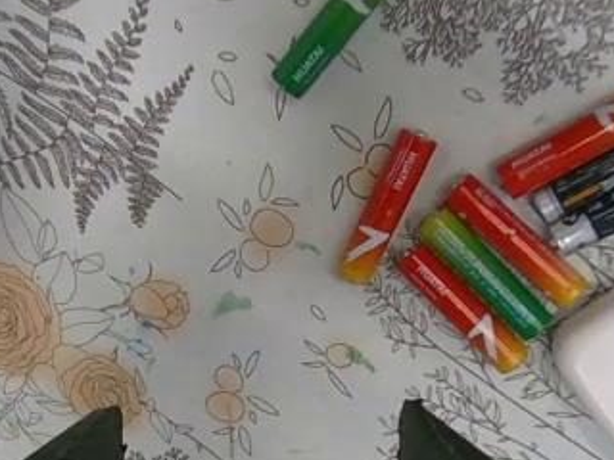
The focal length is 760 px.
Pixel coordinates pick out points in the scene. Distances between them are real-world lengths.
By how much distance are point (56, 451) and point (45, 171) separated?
0.440 ft

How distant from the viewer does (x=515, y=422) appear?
0.219 meters

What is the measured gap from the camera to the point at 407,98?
8.05 inches

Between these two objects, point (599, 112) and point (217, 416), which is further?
point (217, 416)

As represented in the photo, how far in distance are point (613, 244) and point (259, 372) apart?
107 millimetres

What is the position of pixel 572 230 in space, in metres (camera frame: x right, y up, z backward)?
(0.067, -0.001, -0.195)

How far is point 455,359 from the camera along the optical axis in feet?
0.714

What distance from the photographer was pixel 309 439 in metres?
0.232

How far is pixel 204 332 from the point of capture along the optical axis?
0.231 meters

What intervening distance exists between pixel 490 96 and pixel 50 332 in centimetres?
15.2

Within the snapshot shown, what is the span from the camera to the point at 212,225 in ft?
0.730

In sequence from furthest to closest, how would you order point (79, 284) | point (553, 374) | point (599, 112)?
point (79, 284)
point (553, 374)
point (599, 112)

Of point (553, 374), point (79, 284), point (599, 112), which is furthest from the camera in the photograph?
point (79, 284)

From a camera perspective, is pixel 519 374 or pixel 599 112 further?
pixel 519 374

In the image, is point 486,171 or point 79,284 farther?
point 79,284

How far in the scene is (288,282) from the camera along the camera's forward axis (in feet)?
0.728

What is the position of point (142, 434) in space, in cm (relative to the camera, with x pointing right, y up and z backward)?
(-5.5, -6.8, -24.4)

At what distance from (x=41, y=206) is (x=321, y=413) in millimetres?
108

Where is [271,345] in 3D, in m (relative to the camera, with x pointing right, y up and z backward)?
(-0.011, -0.036, -0.228)

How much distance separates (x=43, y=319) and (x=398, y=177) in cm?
12.4

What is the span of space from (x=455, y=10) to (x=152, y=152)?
0.297 feet

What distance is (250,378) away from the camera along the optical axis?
0.759ft

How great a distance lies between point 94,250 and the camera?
0.231 meters
